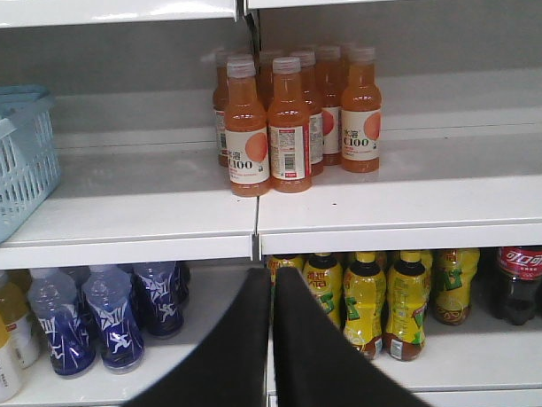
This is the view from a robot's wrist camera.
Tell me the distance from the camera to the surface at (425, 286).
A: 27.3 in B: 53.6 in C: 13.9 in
A
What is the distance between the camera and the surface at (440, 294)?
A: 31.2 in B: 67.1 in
A
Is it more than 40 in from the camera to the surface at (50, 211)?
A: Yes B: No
B
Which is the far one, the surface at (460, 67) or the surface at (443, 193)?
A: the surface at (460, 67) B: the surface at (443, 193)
A
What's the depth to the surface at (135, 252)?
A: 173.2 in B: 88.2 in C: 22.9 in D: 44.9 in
C
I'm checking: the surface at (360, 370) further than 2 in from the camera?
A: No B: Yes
B
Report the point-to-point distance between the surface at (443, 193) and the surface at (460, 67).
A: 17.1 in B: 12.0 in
B
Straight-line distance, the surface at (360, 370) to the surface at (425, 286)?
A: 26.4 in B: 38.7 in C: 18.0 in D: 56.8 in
A
